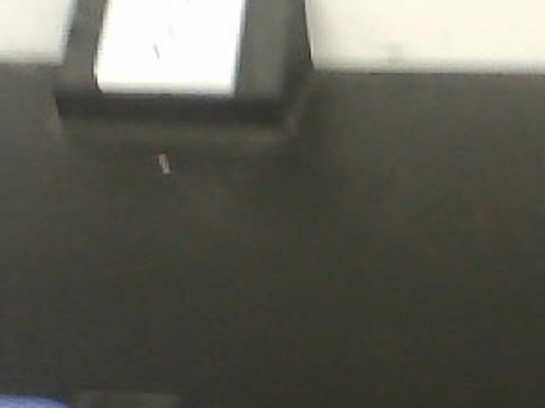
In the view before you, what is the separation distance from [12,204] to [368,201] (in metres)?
0.201

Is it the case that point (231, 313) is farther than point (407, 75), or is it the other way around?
point (407, 75)

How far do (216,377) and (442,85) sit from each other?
0.913ft

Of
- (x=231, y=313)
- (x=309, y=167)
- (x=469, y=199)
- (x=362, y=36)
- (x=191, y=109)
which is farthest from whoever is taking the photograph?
(x=362, y=36)

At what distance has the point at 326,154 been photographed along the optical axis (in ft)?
1.792

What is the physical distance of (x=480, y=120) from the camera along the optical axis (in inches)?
21.90

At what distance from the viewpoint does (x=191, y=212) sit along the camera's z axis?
0.513 meters

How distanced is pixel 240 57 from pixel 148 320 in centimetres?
20.5

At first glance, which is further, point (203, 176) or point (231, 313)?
point (203, 176)

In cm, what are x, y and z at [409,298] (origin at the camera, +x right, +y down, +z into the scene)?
(6.4, 4.5, 43.3)

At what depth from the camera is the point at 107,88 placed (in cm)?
59.1

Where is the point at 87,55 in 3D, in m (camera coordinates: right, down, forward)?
(-0.115, -0.094, 0.602)

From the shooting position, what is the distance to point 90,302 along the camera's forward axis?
18.12 inches

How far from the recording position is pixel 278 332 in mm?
425

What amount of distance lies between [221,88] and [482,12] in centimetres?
17.8

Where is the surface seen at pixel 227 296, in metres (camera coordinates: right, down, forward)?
(-0.021, 0.045, 0.451)

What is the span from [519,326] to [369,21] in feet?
0.927

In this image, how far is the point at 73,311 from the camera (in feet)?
1.498

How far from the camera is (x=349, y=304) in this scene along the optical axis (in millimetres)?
434

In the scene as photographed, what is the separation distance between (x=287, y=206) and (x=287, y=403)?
14.5 centimetres

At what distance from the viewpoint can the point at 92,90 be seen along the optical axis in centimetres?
59.3

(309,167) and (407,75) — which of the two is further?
(407,75)

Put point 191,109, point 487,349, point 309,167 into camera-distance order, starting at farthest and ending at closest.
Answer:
point 191,109
point 309,167
point 487,349
